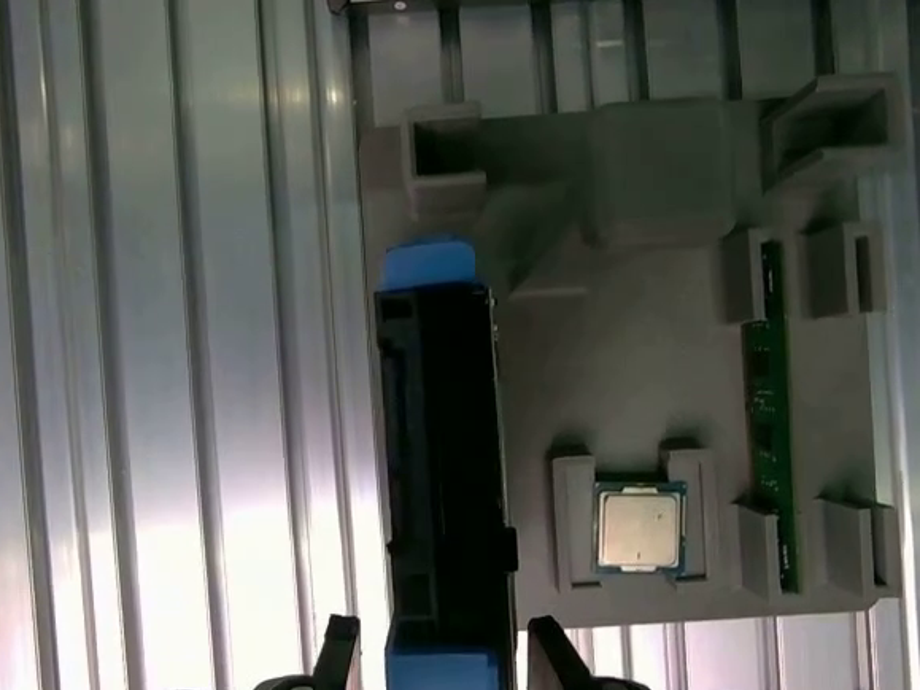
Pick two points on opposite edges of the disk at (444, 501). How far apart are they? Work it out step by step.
Real size: about 2.2 cm
Edges: (386, 503), (502, 500)
Apparent size = sqrt((502 - 386)^2 + (503 - 500)^2) = 116 px
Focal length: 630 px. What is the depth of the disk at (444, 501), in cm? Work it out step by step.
Depth = focal length * real size / apparent size = 630 * 2.2 / 116 = 11.9 cm
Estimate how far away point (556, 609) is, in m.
0.265
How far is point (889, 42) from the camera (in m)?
0.266
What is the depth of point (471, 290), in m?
0.116
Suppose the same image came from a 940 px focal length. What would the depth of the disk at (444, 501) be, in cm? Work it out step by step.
Depth = focal length * real size / apparent size = 940 * 2.2 / 116 = 17.8 cm
